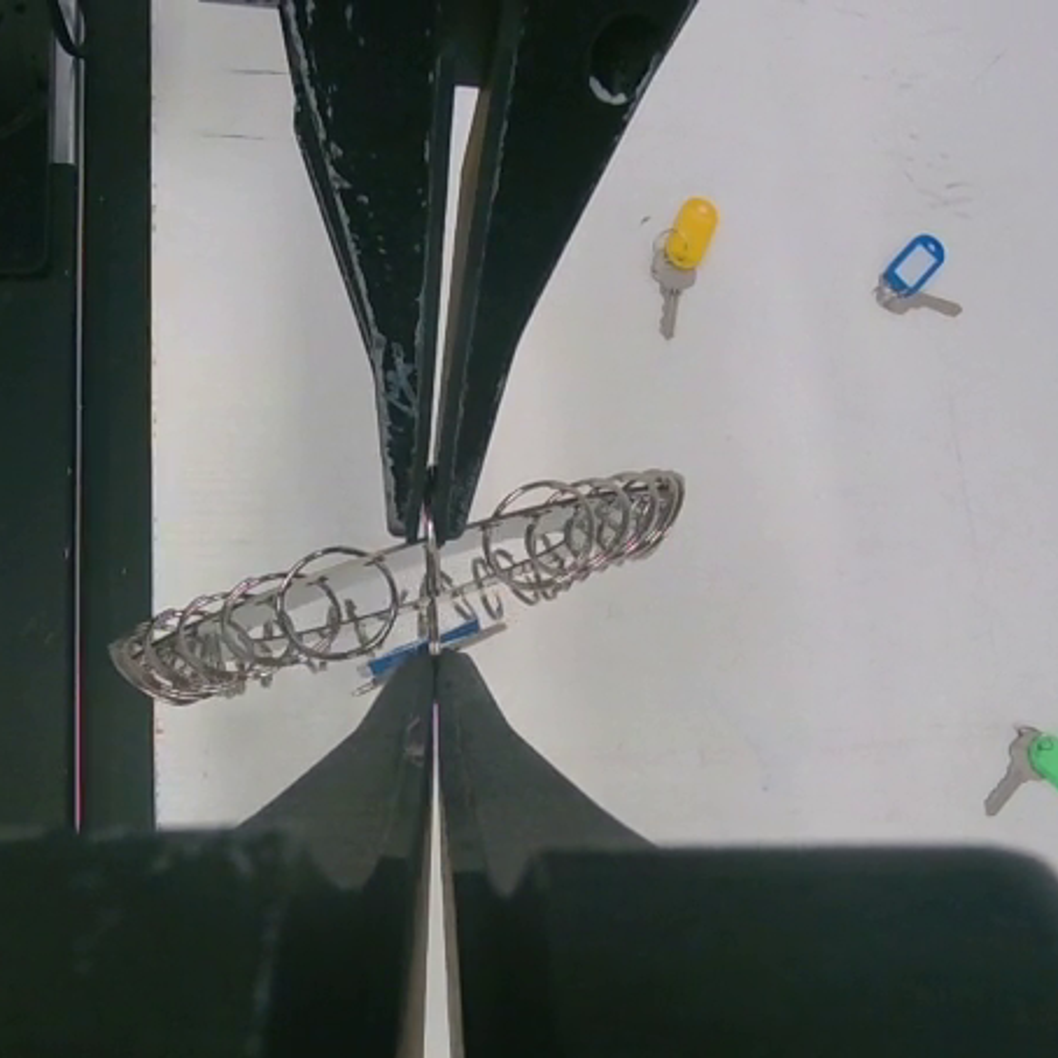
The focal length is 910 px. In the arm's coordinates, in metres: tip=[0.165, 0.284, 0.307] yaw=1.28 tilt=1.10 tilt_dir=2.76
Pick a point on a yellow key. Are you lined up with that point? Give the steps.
Yellow key: pixel (690, 234)
Spot straight below the gripper: (341, 734)
Gap right in the image ≈ 0.188 m
Gap up in the image ≈ 0.274 m
Image right, in the arm's axes = (cos(yaw), sin(yaw)) = (cos(1.28), sin(1.28)) = (0.287, 0.958)
Image up, in the arm's axes = (-sin(yaw), cos(yaw)) = (-0.958, 0.287)
Move = gap right × image right + gap up × image up = 0.188 × (0.287, 0.958) + 0.274 × (-0.958, 0.287) = (-0.209, 0.259) m
Goal = tip + move = (0.165, 0.284) + (-0.209, 0.259) = (-0.044, 0.543) m
Distance to move = √((-0.209)² + 0.259²) = 0.333 m
Lined up (within 0.02 m)? 0.333 ≥ 0.02, so no
